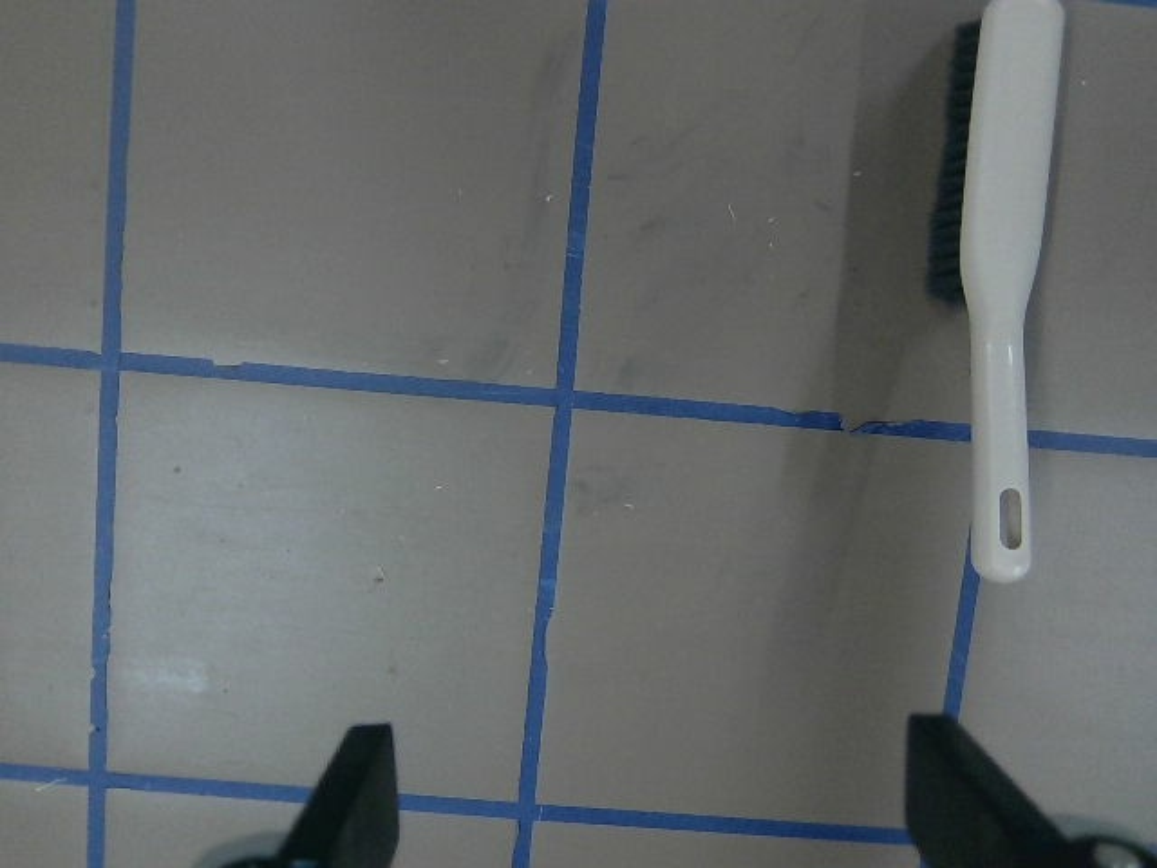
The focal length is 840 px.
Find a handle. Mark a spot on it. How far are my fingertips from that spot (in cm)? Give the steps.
Where the fingertips would meet: at (644, 739), depth ≈ 16.0 cm
Handle: at (1002, 501), depth ≈ 38.4 cm
Ahead = object depth − fingertip depth = 38.4 − 16.0 = 22.4 cm
Right of the fingertips ≈ 18.1 cm
Down from the fingertips ≈ -2.8 cm
Distance = √(ahead² + right² + down²) = √(22.4² + 18.1² + (-2.8)²) = 28.9 cm
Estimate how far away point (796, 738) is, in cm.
48.3
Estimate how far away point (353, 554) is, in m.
0.464
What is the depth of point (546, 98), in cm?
43.7
